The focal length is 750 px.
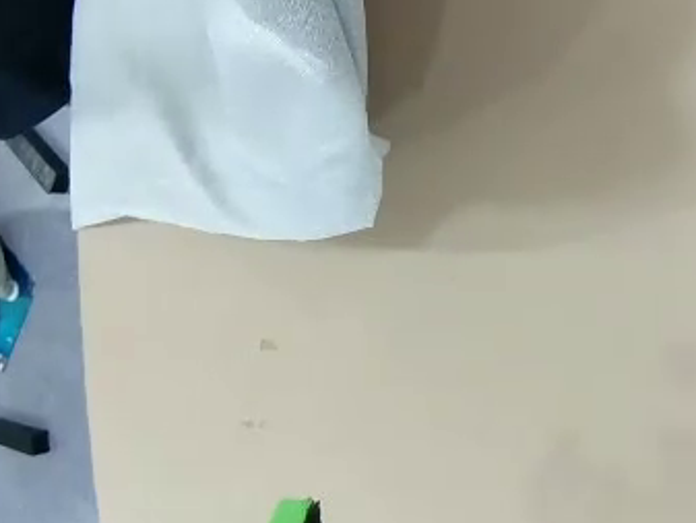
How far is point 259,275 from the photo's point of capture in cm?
48.6

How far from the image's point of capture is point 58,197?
5.990 feet

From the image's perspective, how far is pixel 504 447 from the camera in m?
0.41

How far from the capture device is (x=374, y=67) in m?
0.43

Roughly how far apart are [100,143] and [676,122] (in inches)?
16.48

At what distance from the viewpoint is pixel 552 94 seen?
0.38 meters

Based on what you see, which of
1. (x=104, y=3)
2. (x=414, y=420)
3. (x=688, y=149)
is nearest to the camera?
(x=688, y=149)

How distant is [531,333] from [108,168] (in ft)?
1.13

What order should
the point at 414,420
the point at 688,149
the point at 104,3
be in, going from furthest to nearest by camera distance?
1. the point at 104,3
2. the point at 414,420
3. the point at 688,149

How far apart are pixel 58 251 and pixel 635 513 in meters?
1.73

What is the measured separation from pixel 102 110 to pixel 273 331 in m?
0.23

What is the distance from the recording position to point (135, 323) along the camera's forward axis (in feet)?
1.81

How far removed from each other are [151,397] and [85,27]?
294 millimetres

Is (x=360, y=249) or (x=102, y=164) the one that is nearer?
(x=360, y=249)

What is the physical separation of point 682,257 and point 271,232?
0.809 feet

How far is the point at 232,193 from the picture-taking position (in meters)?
0.49

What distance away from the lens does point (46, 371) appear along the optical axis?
1896mm

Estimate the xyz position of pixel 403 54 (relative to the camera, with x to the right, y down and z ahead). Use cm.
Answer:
(3.2, -12.1, 42.4)

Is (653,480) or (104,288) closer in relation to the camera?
(653,480)

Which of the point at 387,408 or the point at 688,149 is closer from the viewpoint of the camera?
the point at 688,149

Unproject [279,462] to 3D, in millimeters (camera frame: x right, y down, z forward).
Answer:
(-47, 134, 489)

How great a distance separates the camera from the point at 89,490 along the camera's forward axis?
1849 mm

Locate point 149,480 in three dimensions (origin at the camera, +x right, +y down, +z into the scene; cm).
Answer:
(-15.7, 17.1, 55.7)
